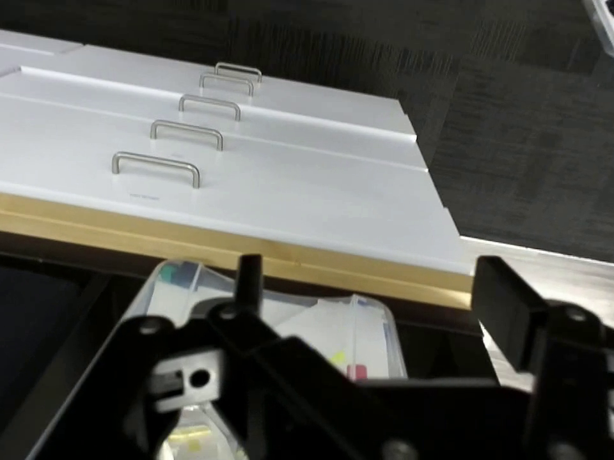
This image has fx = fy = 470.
Is the spot at (170,154) nearer to the point the photo was taken from than the spot at (565,43)? Return a boolean.

true

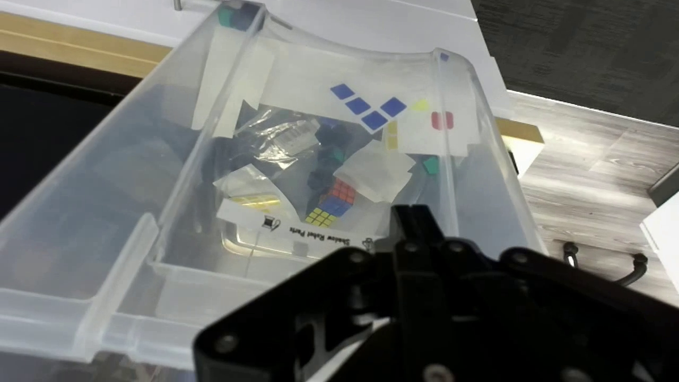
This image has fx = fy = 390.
Is the spot at (649,155) nearer to the point the photo was taken from than the spot at (3,112)? Return a boolean.

false

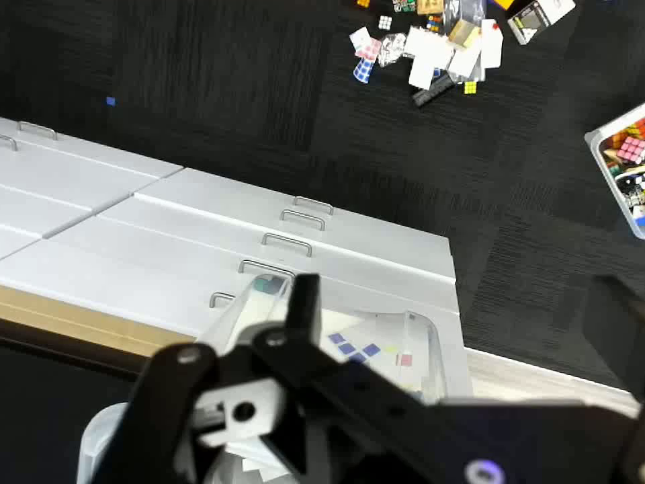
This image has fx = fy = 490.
Is the spot at (416,405) nearer to the point the photo was taken from than the bin seen at (422,343)? Return a boolean.

true

